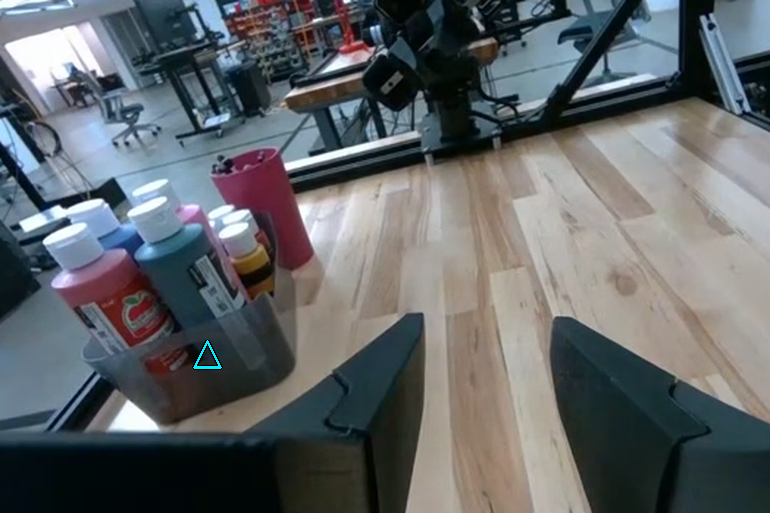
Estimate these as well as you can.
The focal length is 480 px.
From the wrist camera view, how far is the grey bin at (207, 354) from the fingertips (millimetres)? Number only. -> 318
